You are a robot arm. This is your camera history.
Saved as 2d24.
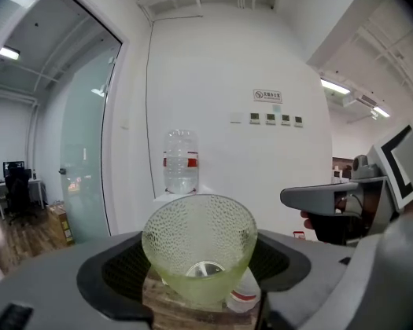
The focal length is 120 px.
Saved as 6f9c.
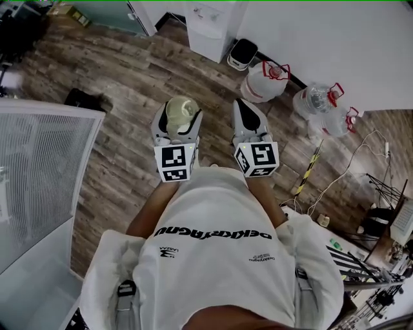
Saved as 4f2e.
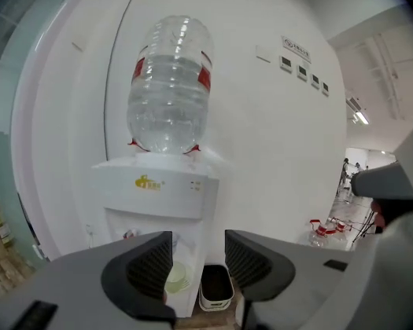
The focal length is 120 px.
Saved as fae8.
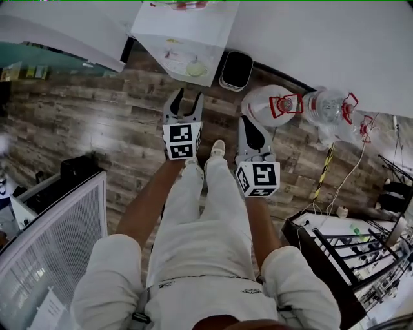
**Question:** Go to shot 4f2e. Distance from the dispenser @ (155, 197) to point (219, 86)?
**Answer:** 21 inches

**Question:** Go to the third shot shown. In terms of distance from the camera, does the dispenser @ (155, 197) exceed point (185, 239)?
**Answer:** No

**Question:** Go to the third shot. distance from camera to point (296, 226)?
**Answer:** 29 inches

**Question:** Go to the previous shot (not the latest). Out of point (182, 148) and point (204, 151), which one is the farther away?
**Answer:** Point (204, 151)

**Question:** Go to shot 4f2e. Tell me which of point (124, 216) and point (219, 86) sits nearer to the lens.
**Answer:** Point (124, 216)

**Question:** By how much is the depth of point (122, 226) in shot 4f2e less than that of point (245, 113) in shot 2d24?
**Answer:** 27 inches

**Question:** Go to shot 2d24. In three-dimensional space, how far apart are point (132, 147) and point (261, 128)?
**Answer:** 47 inches

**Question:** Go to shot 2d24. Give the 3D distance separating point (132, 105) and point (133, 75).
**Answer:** 14 inches

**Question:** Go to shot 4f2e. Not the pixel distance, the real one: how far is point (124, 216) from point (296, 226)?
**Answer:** 42 inches

